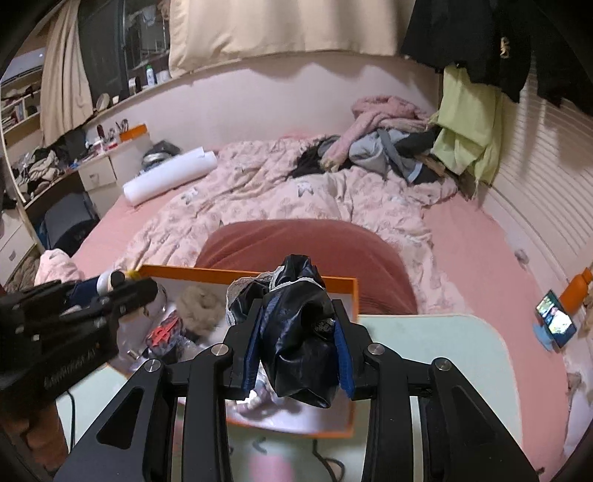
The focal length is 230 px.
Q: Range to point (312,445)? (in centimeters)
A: About 13.0 cm
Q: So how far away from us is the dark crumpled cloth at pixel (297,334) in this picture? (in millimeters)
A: About 90 mm
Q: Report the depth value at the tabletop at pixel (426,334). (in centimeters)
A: About 19.2 cm
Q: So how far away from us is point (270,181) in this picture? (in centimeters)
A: About 76.6 cm
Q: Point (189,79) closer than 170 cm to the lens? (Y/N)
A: Y
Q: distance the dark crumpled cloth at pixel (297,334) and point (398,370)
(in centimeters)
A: About 4.4 cm
